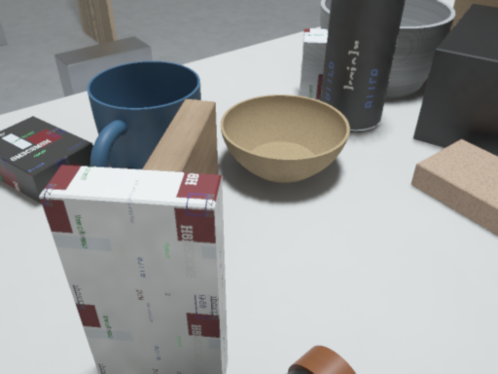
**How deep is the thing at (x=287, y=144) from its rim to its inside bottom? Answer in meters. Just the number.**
0.031

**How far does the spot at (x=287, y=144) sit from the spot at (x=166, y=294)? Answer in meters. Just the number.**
0.220

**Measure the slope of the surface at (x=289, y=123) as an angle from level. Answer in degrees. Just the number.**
54

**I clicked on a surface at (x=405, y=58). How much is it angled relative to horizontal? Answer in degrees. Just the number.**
81

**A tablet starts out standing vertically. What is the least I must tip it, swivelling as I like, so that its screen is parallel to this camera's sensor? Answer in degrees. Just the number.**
37

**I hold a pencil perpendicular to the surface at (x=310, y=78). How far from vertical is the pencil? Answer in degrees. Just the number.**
90

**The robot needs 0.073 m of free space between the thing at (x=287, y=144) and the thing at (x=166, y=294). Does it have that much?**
Yes

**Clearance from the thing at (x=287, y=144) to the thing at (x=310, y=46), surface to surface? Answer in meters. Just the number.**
0.052

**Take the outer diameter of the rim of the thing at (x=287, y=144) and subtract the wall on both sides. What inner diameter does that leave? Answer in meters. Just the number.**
0.087

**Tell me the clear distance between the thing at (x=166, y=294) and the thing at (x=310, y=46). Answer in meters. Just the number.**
0.267

